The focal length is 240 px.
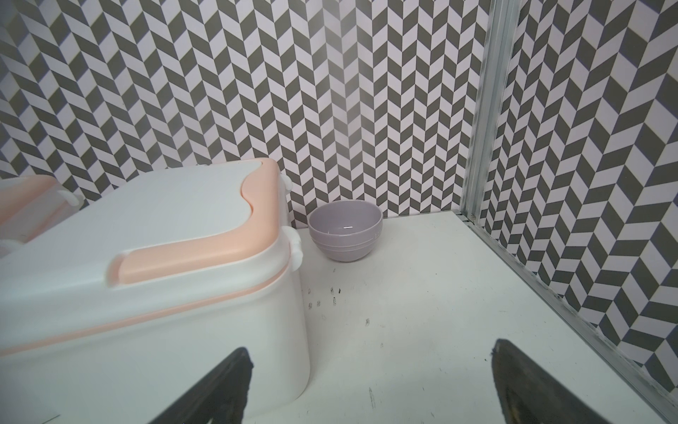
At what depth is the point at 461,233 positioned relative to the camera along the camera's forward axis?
18.23 inches

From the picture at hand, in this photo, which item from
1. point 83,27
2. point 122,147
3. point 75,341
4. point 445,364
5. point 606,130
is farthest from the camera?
point 122,147

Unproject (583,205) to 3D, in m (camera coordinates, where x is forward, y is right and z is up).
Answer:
(0.309, 0.298, 0.021)

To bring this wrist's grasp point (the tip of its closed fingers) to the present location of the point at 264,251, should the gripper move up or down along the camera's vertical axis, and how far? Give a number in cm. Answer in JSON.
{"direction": "up", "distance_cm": 3.3}

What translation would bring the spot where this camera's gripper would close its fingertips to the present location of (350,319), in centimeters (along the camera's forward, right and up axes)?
(20.1, -0.6, -6.4)

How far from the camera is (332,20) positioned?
1.232 feet

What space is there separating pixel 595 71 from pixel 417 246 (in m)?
0.306

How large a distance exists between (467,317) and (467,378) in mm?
81

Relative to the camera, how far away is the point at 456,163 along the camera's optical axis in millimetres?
511

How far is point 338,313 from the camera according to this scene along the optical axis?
30.7 centimetres

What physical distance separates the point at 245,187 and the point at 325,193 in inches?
11.12

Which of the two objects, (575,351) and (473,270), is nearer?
(575,351)

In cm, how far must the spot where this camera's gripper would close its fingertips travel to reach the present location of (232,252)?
8.9

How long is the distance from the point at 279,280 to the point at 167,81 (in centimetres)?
41.6

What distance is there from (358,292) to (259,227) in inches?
8.52

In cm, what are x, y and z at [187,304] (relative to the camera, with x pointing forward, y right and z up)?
(13.5, -9.6, -4.4)

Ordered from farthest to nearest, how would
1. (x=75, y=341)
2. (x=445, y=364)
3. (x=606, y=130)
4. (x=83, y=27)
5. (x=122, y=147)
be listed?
(x=122, y=147), (x=83, y=27), (x=606, y=130), (x=445, y=364), (x=75, y=341)

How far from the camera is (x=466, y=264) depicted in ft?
1.267

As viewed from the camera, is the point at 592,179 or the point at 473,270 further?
the point at 473,270

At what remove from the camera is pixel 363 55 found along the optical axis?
402mm

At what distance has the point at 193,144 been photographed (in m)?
0.423

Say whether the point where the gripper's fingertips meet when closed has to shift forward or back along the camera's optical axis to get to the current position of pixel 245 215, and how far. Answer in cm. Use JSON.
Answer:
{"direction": "forward", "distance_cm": 7.4}

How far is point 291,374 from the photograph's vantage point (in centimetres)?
20.0

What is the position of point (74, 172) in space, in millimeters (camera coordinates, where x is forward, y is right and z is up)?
(412, -488, 80)

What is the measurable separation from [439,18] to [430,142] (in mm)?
190

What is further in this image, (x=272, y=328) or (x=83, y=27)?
(x=83, y=27)

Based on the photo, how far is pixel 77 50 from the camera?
1.139 ft
